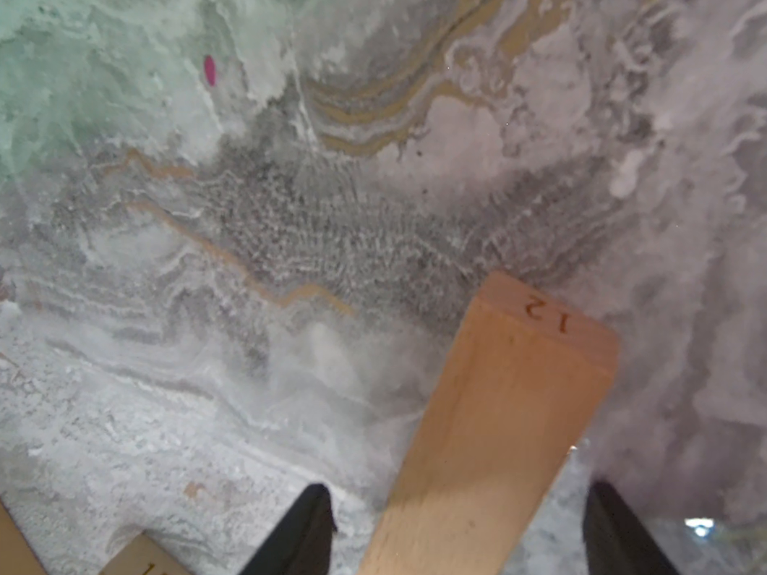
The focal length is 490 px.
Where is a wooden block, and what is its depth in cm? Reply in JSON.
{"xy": [531, 360], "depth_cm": 7.7}
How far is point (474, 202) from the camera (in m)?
0.09
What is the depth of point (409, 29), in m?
0.09
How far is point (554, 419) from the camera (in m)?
0.08
